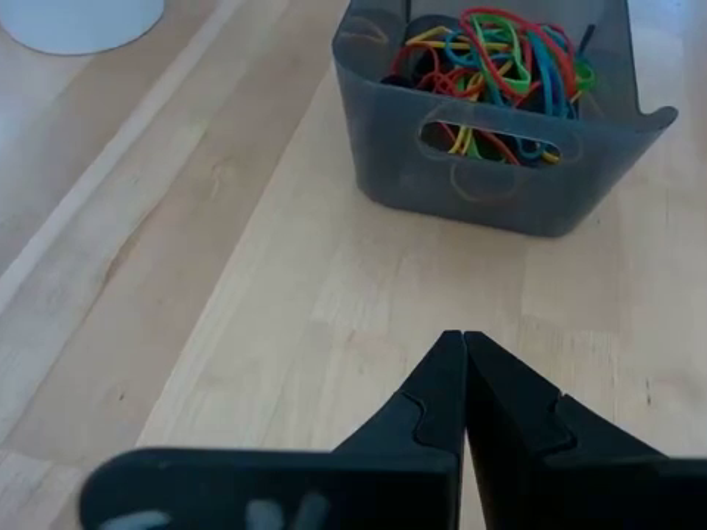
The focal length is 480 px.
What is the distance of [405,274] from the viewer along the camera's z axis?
0.228 meters

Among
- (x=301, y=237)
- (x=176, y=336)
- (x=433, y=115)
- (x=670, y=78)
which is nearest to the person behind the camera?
(x=433, y=115)

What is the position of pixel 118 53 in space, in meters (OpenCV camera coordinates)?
(-0.147, -0.133, 0.316)

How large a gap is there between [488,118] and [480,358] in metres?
0.118

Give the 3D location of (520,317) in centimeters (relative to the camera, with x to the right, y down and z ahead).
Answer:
(7.8, 2.4, 21.5)

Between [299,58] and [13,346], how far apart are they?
223 mm

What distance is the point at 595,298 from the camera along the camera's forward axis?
219 mm

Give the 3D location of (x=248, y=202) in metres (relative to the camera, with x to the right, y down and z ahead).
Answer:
(-0.053, -0.032, 0.252)

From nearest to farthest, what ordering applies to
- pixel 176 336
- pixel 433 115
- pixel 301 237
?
1. pixel 433 115
2. pixel 176 336
3. pixel 301 237

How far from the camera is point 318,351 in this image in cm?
20.9

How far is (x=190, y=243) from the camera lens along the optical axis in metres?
0.239

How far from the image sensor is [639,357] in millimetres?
203

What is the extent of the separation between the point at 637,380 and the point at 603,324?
0.029m

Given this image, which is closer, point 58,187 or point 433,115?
point 433,115

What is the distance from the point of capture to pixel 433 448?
57mm

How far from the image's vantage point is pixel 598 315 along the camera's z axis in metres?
0.214

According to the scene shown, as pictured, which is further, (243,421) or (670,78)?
(670,78)

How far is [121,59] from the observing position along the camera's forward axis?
0.313 metres

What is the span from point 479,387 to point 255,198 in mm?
195

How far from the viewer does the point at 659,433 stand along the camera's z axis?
0.608ft

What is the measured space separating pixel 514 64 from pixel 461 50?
1.35 inches

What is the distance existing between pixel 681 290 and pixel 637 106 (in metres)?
0.093

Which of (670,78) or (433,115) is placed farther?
(670,78)
